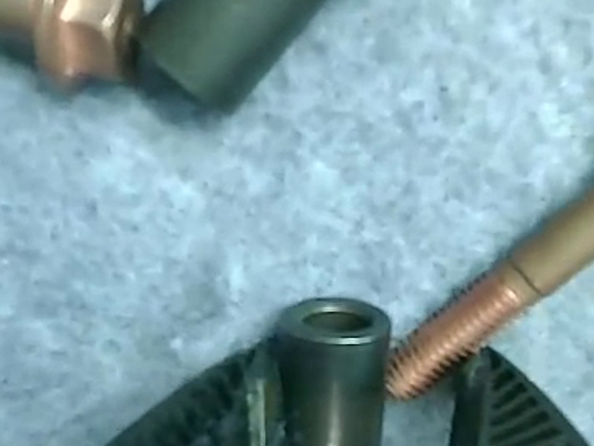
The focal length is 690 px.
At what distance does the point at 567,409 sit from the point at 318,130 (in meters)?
0.067

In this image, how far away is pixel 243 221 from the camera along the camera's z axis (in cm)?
11.4

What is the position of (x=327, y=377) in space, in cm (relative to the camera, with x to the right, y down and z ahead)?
(0.5, 2.3, 10.4)

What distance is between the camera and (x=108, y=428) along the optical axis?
12.3cm

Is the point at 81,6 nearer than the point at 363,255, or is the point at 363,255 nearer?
the point at 81,6

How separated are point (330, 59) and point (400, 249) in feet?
0.108

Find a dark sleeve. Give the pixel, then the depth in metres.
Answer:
(330, 420), 0.106 metres

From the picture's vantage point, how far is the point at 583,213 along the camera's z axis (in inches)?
4.25

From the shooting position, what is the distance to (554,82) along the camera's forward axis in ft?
0.358

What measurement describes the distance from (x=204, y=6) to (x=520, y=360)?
7.9 cm

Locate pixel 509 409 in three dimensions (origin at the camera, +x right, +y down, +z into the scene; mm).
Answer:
(31, 28, 101)

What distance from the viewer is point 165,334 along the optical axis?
0.118 m

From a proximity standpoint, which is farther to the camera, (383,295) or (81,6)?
(383,295)

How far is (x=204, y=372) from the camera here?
108 mm

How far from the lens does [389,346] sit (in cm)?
11.2

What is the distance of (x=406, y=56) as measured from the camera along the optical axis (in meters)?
0.108

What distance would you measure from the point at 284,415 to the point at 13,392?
0.154 ft
